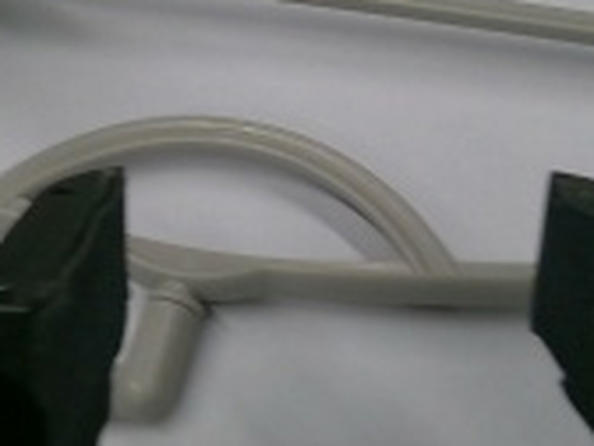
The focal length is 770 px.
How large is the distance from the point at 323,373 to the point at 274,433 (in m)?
0.018

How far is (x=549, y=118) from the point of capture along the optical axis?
0.713ft

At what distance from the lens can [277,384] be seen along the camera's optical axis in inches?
6.93

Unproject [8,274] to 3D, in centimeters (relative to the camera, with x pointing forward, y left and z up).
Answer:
(7.4, 2.8, -0.5)

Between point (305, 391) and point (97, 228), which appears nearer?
point (97, 228)

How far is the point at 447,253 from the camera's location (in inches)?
7.49

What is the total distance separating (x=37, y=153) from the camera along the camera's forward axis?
216 millimetres

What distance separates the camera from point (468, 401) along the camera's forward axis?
172mm

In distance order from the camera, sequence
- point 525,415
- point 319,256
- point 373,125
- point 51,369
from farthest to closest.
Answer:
point 373,125
point 319,256
point 525,415
point 51,369

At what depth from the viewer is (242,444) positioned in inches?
6.63

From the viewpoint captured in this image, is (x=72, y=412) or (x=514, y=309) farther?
(x=514, y=309)

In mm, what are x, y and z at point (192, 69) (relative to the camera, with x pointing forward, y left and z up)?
(235, 33, 48)

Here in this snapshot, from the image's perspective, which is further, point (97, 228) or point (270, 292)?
point (270, 292)

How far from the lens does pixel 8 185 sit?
0.209 m

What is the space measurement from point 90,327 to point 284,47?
17.1cm

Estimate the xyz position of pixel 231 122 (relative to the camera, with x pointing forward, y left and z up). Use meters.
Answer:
(0.220, 0.019, 0.029)

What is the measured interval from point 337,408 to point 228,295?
0.037 m

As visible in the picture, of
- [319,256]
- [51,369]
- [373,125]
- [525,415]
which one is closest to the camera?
[51,369]

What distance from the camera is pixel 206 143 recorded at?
21.7 centimetres

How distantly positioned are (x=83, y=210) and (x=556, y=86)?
174mm

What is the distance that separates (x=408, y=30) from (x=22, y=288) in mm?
193

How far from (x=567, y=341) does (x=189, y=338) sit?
101 millimetres

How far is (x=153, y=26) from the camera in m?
0.248
